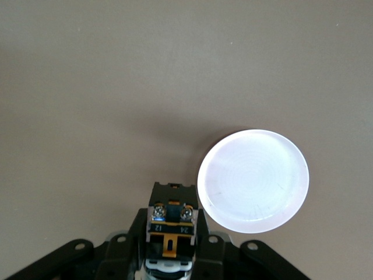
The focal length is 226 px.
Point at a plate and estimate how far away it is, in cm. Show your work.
Pixel: (253, 181)
Edge pixels: (197, 181), (309, 181)
Apparent size = 309 - 197 = 112 px
True size ≈ 18.4 cm
Distance from the camera = focal length * true size / apparent size = 226 * 18.4 / 112 = 37.1 cm
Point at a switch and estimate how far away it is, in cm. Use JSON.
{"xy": [171, 225], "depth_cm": 12.4}
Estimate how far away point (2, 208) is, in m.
0.425
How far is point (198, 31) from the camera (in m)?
0.349
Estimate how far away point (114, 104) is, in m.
0.377
